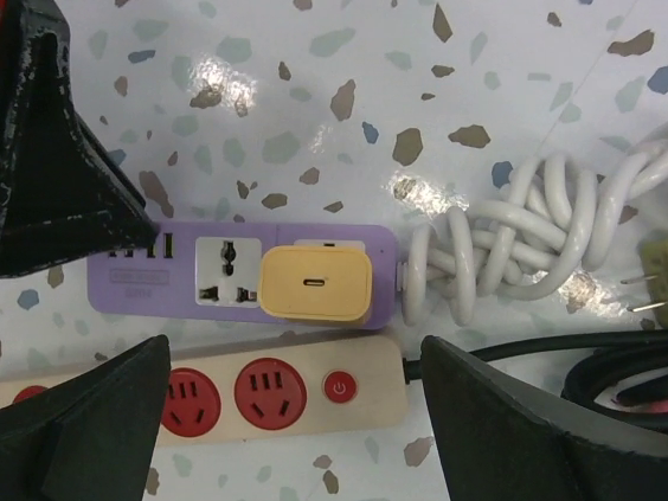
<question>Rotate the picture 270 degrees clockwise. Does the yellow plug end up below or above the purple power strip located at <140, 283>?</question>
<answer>above</answer>
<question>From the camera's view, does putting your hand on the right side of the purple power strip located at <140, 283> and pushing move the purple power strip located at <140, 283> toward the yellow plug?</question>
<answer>no</answer>
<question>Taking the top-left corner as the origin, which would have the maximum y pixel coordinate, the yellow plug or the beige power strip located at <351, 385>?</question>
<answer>the beige power strip</answer>
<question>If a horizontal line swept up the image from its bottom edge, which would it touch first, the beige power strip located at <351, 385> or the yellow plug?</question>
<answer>the beige power strip</answer>
